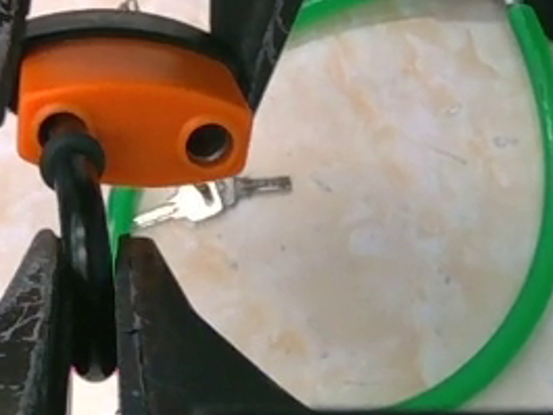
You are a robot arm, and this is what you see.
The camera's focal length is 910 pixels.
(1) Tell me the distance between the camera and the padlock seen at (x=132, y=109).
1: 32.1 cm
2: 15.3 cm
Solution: 2: 15.3 cm
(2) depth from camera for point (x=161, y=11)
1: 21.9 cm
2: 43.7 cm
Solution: 2: 43.7 cm
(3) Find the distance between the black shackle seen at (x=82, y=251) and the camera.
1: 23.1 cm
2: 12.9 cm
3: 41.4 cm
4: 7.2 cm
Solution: 2: 12.9 cm
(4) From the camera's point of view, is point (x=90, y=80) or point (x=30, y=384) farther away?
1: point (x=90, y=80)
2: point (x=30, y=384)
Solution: 1: point (x=90, y=80)
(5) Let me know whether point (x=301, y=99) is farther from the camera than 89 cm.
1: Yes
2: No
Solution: 2: No
